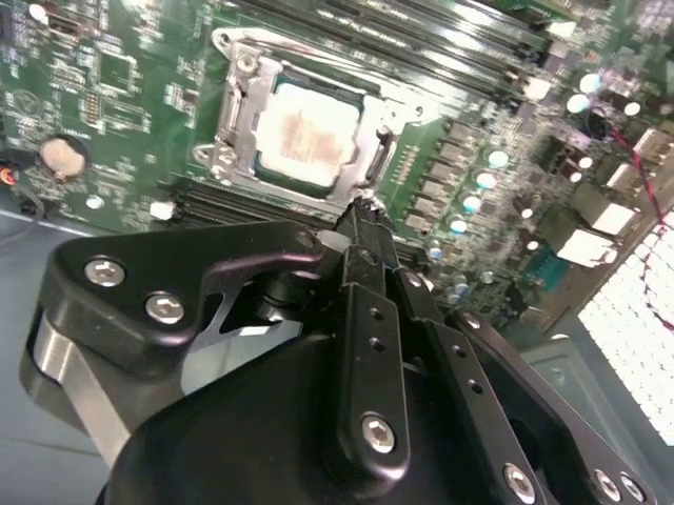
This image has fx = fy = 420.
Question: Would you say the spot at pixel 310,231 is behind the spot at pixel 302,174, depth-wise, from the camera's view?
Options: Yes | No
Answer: No

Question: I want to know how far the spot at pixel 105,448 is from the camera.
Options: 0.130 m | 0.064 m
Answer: 0.064 m

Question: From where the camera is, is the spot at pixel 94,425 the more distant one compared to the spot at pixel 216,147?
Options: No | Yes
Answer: No

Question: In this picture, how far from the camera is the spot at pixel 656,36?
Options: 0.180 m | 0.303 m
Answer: 0.180 m

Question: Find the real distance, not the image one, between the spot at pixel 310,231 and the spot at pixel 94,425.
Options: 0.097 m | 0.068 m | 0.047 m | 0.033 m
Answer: 0.068 m

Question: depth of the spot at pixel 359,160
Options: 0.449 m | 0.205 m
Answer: 0.205 m

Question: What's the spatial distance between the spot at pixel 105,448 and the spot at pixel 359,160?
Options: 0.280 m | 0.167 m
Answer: 0.167 m

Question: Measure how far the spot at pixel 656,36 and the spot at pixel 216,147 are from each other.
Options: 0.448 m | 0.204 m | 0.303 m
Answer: 0.204 m

